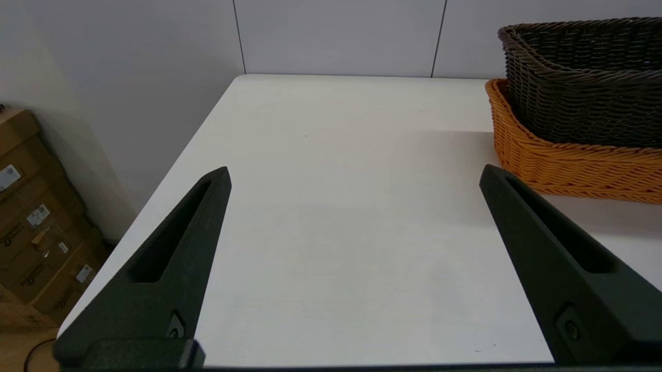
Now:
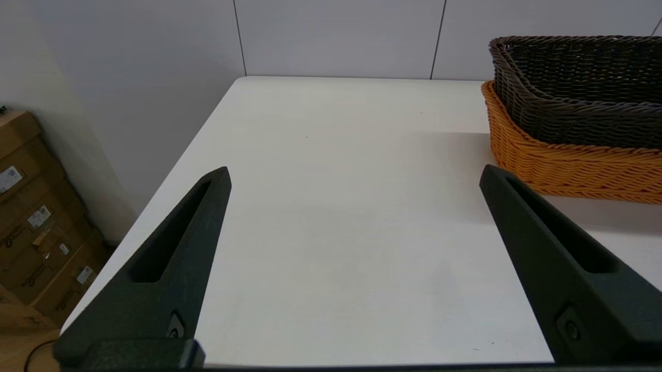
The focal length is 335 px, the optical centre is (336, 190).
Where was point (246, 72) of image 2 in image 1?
[245, 70]
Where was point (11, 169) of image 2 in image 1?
[10, 168]
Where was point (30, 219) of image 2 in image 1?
[29, 217]
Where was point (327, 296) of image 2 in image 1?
[328, 298]
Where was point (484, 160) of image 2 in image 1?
[487, 159]
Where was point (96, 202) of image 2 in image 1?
[95, 201]
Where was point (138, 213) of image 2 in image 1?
[138, 211]
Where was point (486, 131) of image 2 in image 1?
[490, 130]
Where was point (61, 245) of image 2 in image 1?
[60, 243]
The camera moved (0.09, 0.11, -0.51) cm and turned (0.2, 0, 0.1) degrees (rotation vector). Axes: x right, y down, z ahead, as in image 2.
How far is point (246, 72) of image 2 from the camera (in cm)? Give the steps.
In image 1: (245, 70)
Lens distortion: small
With the camera's turn undone = (245, 70) rotated by (-0.2, 0, -0.1) degrees = (245, 71)
Disparity in x = 245 - 246 = -1 px, too small to triangulate
Depth ≈ 70.8 cm
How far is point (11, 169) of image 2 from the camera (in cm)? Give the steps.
In image 1: (10, 168)
Lens distortion: small
With the camera's turn undone = (10, 168) rotated by (-0.2, 0, -0.1) degrees = (10, 170)
Disparity in x = 10 - 11 = -1 px, too small to triangulate
Depth ≈ 83.3 cm
